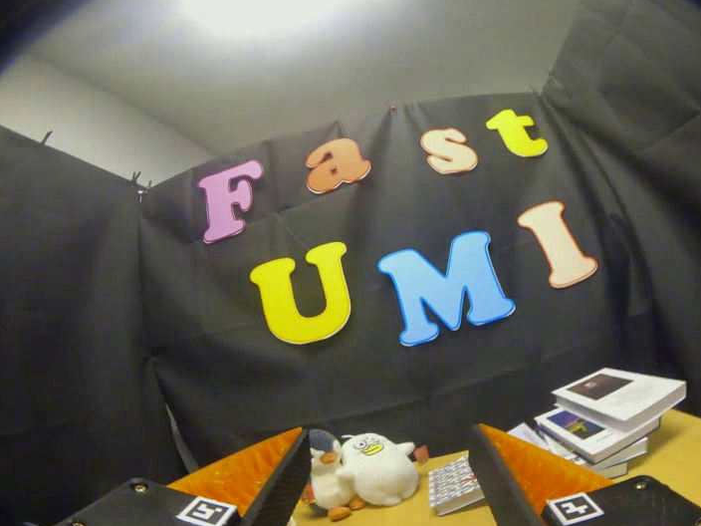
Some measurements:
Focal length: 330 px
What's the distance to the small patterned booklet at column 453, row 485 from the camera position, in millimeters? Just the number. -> 426
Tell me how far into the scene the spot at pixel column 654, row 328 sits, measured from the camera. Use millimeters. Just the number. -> 619
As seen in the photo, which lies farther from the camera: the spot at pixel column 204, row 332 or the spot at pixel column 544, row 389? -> spot at pixel column 204, row 332
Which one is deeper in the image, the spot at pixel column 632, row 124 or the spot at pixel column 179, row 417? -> spot at pixel column 179, row 417
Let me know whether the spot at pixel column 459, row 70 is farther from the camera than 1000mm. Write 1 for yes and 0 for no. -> 1
